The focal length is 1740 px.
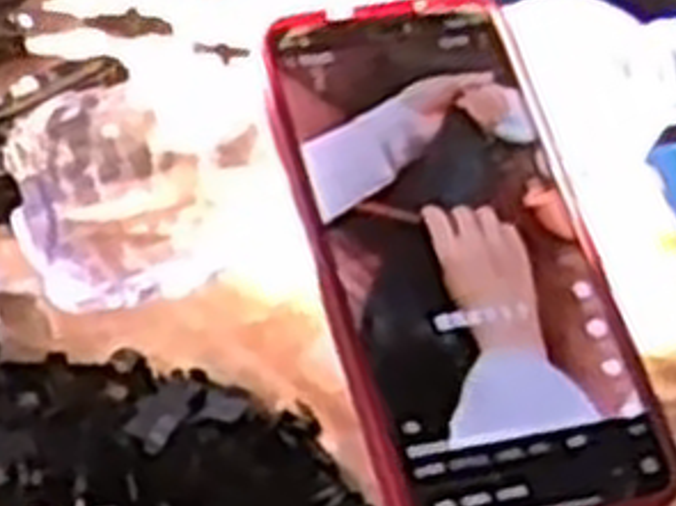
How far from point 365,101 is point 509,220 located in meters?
0.05

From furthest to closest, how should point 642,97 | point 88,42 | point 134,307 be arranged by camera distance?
point 88,42, point 642,97, point 134,307

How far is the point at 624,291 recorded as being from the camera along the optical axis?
535mm

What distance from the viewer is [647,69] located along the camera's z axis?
568mm

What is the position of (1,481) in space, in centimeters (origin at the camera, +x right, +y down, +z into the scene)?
(-8.0, 5.4, 41.2)

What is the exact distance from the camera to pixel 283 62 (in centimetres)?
48.8

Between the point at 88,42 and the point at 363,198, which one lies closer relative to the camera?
the point at 363,198

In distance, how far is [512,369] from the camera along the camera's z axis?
0.45 m

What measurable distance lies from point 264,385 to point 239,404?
25mm

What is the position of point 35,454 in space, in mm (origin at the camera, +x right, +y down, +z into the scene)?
(-73, 49, 418)

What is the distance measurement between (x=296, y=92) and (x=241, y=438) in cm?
9.9

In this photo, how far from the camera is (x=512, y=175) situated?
1.592 ft

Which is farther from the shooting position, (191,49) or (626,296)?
(191,49)

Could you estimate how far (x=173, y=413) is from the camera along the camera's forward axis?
43.9 centimetres

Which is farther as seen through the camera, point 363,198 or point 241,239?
point 241,239

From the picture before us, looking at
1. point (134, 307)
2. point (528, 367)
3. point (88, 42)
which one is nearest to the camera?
point (528, 367)

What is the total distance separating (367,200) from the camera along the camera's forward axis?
1.545 feet

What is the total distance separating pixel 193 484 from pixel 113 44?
0.25 m

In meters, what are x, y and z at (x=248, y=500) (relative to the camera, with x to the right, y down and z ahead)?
(-0.022, 0.061, 0.432)

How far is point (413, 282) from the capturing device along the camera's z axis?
0.46 m

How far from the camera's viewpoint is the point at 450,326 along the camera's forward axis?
18.03 inches

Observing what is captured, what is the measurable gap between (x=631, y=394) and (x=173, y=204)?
0.516 ft

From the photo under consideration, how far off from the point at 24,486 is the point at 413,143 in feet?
0.48
